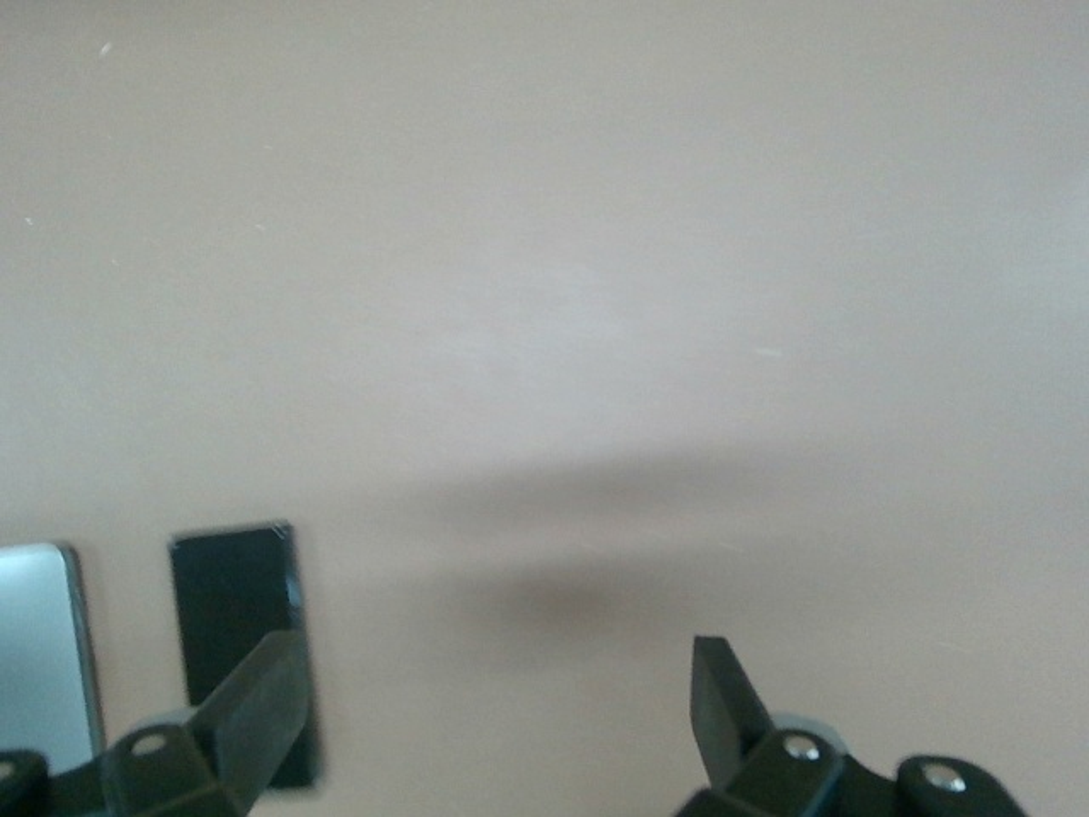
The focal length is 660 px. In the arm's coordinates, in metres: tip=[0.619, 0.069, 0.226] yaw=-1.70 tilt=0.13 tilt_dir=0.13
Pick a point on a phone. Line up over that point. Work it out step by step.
Phone: pixel (51, 715)
Spot straight below the gripper: (539, 515)
Gap right in the picture ~ -0.291 m
Gap up in the picture ~ -0.117 m
Picture right, in the arm's axes = (cos(yaw), sin(yaw)) = (cos(-1.70), sin(-1.70)) = (-0.129, -0.992)
Picture up, in the arm's axes = (-sin(yaw), cos(yaw)) = (0.992, -0.129)
Move = gap right * picture right + gap up * picture up = -0.291 * (-0.129, -0.992) + (-0.117) * (0.992, -0.129) = (-0.079, 0.304) m
Goal = tip + move = (0.619, 0.069) + (-0.079, 0.304) = (0.540, 0.373) m
Length of the move = sqrt((-0.079)**2 + 0.304**2) = 0.314 m
Already lined up (within 0.02 m)? 0.314 >= 0.02, so no
